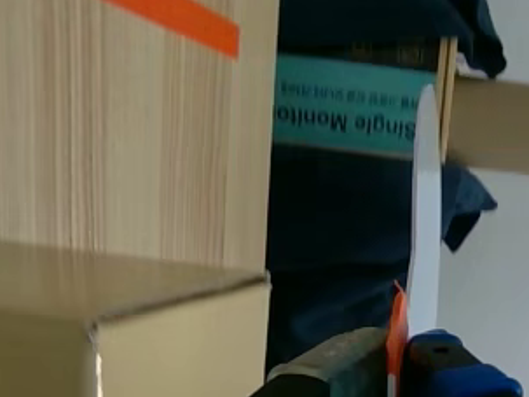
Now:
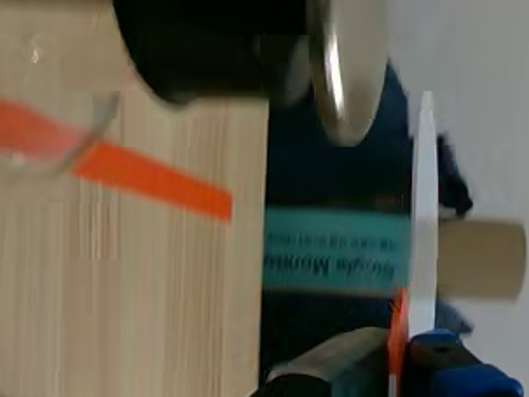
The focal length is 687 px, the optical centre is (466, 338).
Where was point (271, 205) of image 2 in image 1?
[284, 52]
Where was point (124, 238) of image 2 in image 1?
[111, 59]
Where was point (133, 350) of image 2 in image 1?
[123, 187]
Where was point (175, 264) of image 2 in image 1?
[172, 98]
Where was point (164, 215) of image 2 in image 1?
[158, 40]
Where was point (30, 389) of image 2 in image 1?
[2, 214]
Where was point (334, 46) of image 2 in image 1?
moved
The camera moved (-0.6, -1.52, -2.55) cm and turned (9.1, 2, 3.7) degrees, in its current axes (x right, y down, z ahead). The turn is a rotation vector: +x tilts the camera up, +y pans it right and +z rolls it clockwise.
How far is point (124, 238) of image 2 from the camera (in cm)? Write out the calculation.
In image 1: (111, 59)
Lens distortion: too large to triangulate
Depth by eye ≈ 32.8 cm
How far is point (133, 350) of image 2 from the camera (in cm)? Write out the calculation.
In image 1: (123, 187)
Lens distortion: small
Corrected for the turn = (123, 187) rotated by (-9.1, -2, -3.7) degrees = (94, 320)
Shift in x = 94 - 133 = -39 px
Pixels from centre = 94 - 466 = -372 px
Depth = (focal length · move right - pixels from centre · move ahead) / shift = (687 · (-0.6) - (-372) · (-2.55)) / (-39) = (-412.2 - 948.6) / (-39) = -1360.8 / (-39) = 34.9 cm
